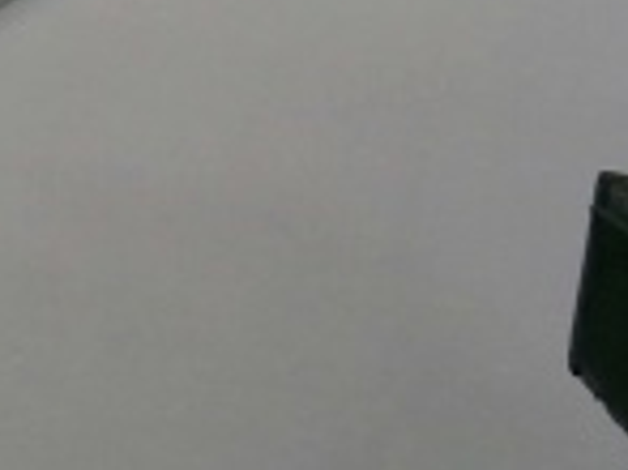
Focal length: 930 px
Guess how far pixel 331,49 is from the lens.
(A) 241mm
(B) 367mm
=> A
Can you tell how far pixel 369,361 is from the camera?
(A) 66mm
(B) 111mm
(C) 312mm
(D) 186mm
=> D
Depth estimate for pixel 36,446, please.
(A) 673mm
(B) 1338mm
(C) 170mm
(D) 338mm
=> C
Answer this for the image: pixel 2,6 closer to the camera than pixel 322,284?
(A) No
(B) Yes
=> A
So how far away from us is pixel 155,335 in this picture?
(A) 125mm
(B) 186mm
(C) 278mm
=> B
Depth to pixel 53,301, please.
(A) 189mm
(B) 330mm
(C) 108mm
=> A
